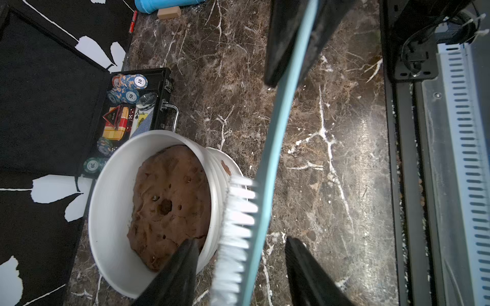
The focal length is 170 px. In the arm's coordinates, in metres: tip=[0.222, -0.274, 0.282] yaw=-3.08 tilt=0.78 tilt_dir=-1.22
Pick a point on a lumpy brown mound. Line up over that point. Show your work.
Lumpy brown mound: pixel (171, 196)
Going straight down, the gripper lands at: (241, 245)
Offset right in the picture ≈ -0.160 m
Offset up in the picture ≈ 0.027 m
Picture right, in the arm's axes = (cos(yaw), sin(yaw)) = (cos(-3.08), sin(-3.08)) = (-0.998, -0.062)
Picture up, in the arm's axes = (-sin(yaw), cos(yaw)) = (0.062, -0.998)
Move = offset right · picture right + offset up · picture up = -0.160 · (-0.998, -0.062) + 0.027 · (0.062, -0.998) = (0.161, -0.017) m
New position = tip + move = (0.222, -0.274) + (0.161, -0.017) = (0.383, -0.291) m
Length of the move = √(0.161² + (-0.017)²) = 0.162 m
Lined up already (within 0.02 m)? 0.162 ≥ 0.02, so no
